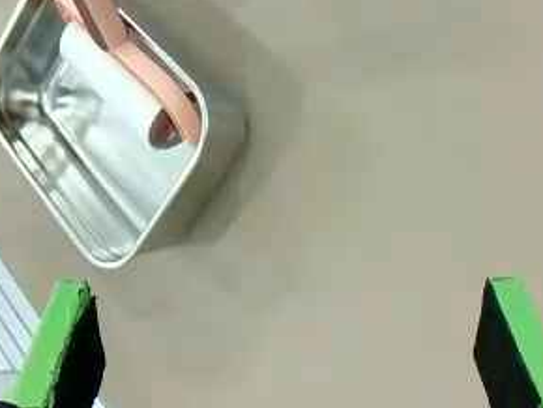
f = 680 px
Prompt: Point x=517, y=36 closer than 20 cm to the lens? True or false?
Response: false

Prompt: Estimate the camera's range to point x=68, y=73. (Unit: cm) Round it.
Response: Depth: 47 cm.

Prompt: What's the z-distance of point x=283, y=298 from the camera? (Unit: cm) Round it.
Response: Depth: 39 cm.

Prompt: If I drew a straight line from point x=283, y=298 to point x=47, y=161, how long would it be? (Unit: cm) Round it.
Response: Just about 18 cm.

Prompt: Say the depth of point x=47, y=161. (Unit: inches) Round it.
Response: Its depth is about 17 in.

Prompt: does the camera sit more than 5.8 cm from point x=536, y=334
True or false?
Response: true

